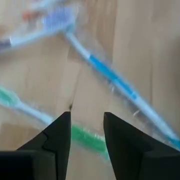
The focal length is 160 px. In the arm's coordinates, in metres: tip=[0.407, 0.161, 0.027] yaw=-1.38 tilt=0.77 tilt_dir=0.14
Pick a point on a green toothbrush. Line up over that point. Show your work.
Green toothbrush: pixel (37, 117)
Going straight down, the gripper lands at: (81, 128)
Offset right in the image ≈ -0.039 m
Offset up in the image ≈ 0.009 m
Image right, in the arm's axes = (cos(yaw), sin(yaw)) = (cos(-1.38), sin(-1.38)) = (0.190, -0.982)
Image up, in the arm's axes = (-sin(yaw), cos(yaw)) = (0.982, 0.190)
Move = offset right × image right + offset up × image up = -0.039 × (0.190, -0.982) + 0.009 × (0.982, 0.190) = (0.001, 0.040) m
Goal = tip + move = (0.407, 0.161) + (0.001, 0.040) = (0.408, 0.201) m
Length of the move = √(0.001² + 0.040²) = 0.040 m
Lined up before moving (within 0.02 m)? 0.040 ≥ 0.02, so no
